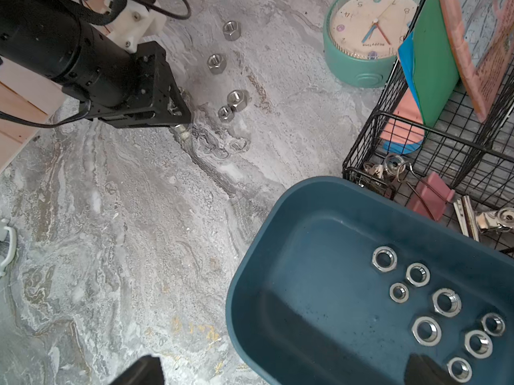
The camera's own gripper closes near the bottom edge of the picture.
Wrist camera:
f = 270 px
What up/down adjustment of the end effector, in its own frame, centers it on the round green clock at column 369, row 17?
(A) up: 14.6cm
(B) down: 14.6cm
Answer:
(A)
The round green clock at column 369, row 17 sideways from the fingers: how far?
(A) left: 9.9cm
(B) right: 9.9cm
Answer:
(B)
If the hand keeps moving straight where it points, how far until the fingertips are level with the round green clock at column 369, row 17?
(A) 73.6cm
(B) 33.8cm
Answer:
(B)
